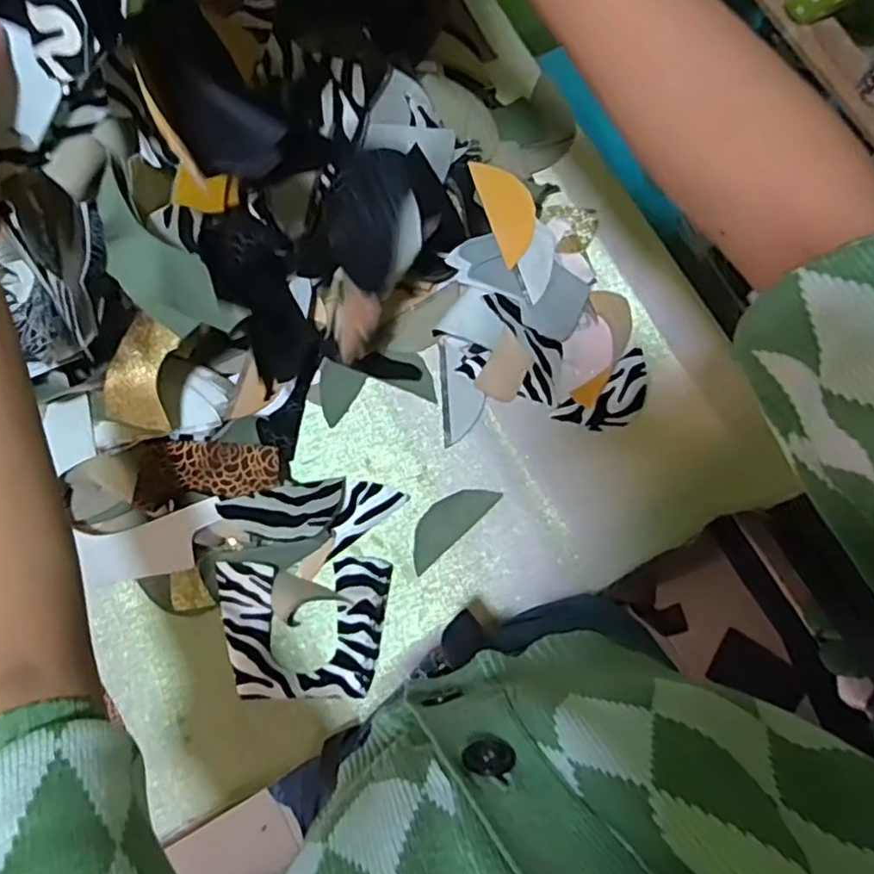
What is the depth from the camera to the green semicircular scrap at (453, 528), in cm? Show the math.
Opposite edges: (415, 572), (500, 493)
Real span across the view ≈ 11.0 cm
Apparent span = √((500 − 415)² + (572 − 493)²) = 116 px
Focal length ≈ 650 px
Depth = focal length × real span / apparent span = 650 × 11.0 / 116 = 61.6 cm
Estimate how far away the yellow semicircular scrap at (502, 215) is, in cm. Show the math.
Opposite edges: (475, 162), (515, 266)
Real span across the view ≈ 10.6 cm
Apparent span = √((515 − 475)² + (266 − 162)²) = 111 px
Depth = focal length × real span / apparent span = 650 × 10.6 / 111 = 62.1 cm
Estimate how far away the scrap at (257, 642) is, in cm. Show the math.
Opposite edges: (218, 604), (387, 604)
Real span across the view ≈ 15.2 cm
Apparent span = 387 − 218 = 169 px
Depth = focal length × real span / apparent span = 650 × 15.2 / 169 = 58.5 cm
